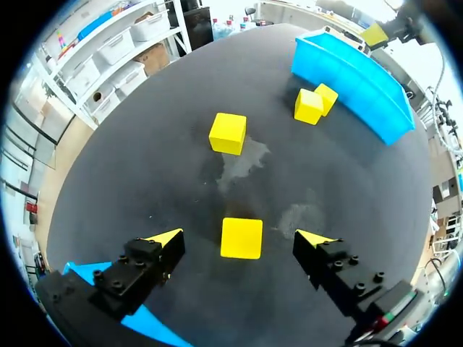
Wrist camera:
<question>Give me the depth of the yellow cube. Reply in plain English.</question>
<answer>It's about 10.8 cm away.</answer>
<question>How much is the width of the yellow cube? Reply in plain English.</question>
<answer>That'd be about 3.1 cm.</answer>
